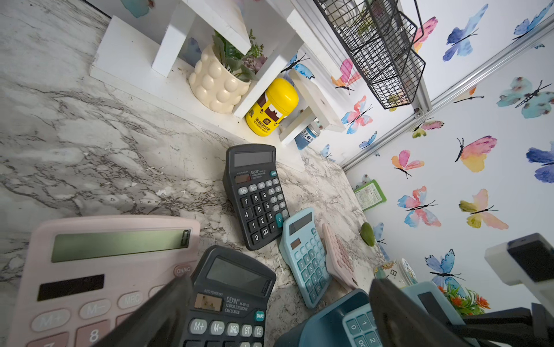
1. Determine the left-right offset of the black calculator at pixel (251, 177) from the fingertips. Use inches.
Estimate: 1.8 in left.
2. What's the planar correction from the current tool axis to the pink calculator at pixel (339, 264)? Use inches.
Shift 4.6 in right and 8.9 in down.
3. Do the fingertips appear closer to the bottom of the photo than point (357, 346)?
No.
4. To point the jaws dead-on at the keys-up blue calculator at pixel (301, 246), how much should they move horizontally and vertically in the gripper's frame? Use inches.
You'd move 1.6 in right and 7.1 in down.
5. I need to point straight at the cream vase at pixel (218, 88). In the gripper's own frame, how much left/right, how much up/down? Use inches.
Go 4.4 in left and 2.5 in up.
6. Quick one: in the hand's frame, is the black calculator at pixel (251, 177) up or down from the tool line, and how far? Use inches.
The gripper should go 2.0 in down.
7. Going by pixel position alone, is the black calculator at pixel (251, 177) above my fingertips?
Yes.
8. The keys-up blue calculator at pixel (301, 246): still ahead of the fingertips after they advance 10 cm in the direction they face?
yes
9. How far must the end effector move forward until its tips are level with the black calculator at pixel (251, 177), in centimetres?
21.1 cm forward.
